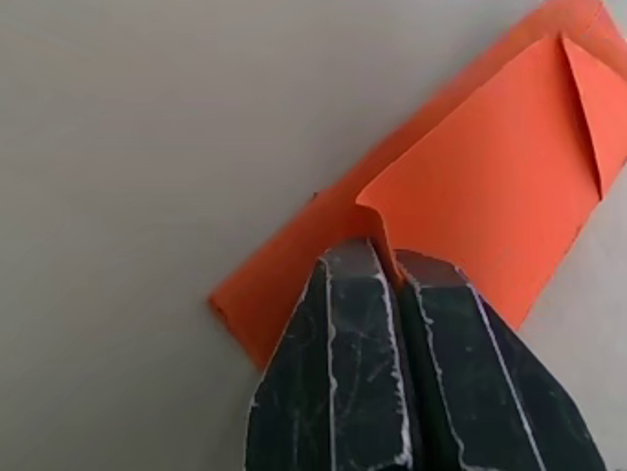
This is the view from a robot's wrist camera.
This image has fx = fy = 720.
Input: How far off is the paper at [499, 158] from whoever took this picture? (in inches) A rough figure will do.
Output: 5
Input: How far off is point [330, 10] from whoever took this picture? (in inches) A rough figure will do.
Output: 5
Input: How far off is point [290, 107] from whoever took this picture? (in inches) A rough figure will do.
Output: 5
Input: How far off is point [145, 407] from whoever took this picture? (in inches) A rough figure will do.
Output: 4
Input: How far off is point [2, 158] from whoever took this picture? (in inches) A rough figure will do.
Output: 4
